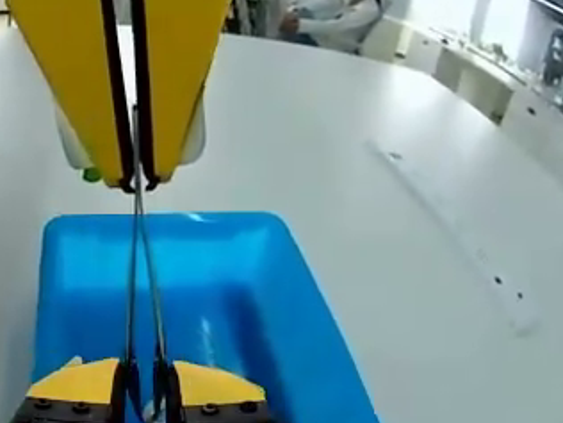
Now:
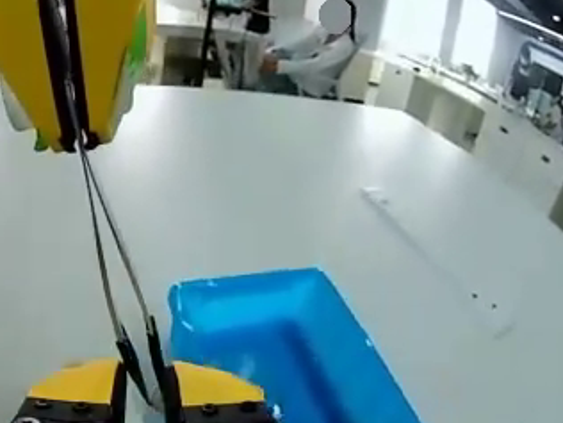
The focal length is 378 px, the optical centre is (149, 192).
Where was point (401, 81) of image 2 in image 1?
[428, 52]
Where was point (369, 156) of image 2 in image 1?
[383, 108]
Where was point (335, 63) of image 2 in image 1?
[359, 25]
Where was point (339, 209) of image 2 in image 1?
[337, 158]
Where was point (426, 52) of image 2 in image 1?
[455, 27]
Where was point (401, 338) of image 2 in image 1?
[399, 325]
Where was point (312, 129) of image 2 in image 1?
[320, 76]
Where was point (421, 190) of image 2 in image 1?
[440, 150]
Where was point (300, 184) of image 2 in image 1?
[293, 127]
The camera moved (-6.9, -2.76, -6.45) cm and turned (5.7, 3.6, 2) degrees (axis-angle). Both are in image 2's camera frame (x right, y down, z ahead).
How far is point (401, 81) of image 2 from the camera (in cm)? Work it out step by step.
In image 1: (428, 52)
Lens distortion: too large to triangulate
Depth by eye ~ 251.7 cm
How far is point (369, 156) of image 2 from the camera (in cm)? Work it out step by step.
In image 1: (383, 108)
Lens distortion: too large to triangulate
Depth by eye ~ 61.7 cm
